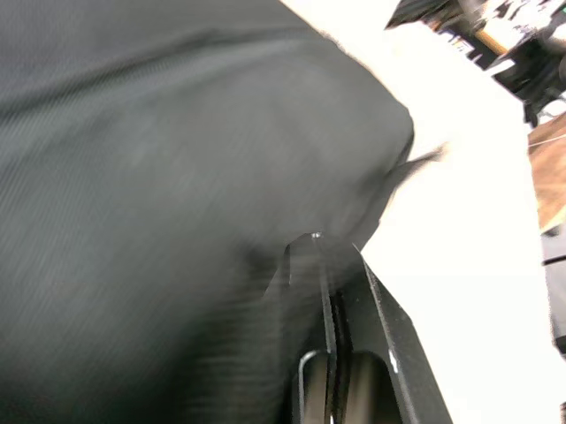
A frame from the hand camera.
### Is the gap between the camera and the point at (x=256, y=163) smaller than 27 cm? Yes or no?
Yes.

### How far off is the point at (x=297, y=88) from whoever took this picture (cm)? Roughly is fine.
15 cm.

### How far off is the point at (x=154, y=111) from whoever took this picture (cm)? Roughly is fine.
10 cm.

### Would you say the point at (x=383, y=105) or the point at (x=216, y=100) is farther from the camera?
The point at (x=383, y=105).

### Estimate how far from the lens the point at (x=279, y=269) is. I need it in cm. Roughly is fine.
7 cm.

